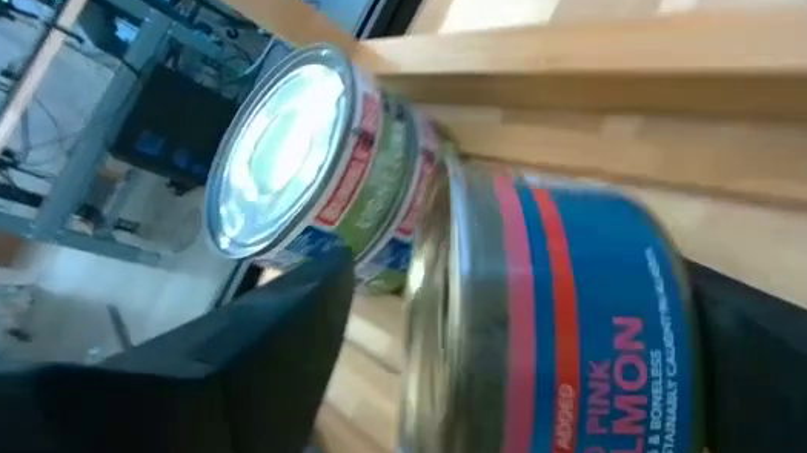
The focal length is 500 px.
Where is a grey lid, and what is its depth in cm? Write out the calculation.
Pixel: (285, 137)
Endpoints: (222, 250), (337, 53)
Apparent size = sqrt((337 - 222)^2 + (250 - 53)^2) = 228 px
Physical size ≈ 7.9 cm
Distance from the camera = focal length * physical size / apparent size = 500 * 7.9 / 228 = 17.3 cm
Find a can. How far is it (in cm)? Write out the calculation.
Pixel: (312, 162)
Endpoints: (264, 266), (357, 71)
Apparent size = sqrt((357 - 264)^2 + (266 - 71)^2) = 216 px
Physical size ≈ 7.1 cm
Distance from the camera = focal length * physical size / apparent size = 500 * 7.1 / 216 = 16.4 cm
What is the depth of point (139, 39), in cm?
219.3
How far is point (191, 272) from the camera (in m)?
2.14
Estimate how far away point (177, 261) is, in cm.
227.5
